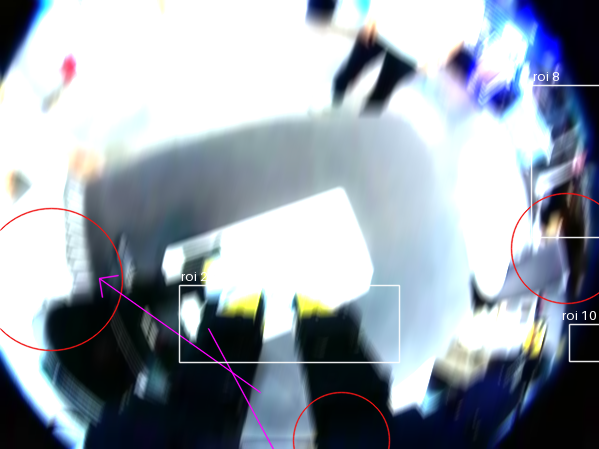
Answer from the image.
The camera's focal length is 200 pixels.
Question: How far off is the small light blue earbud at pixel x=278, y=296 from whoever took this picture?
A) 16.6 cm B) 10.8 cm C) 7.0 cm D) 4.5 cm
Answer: B

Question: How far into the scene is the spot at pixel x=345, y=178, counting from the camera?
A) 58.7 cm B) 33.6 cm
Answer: B

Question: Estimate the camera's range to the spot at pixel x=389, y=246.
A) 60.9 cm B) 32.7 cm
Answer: B

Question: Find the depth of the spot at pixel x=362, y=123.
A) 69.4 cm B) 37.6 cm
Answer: B

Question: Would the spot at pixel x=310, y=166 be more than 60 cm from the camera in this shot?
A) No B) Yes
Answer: A

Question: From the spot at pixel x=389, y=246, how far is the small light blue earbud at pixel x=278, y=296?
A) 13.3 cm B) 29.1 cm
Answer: B

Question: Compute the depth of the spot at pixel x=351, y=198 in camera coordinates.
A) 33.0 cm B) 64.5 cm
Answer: A

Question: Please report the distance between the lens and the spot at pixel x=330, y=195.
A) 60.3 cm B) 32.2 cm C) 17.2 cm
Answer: B

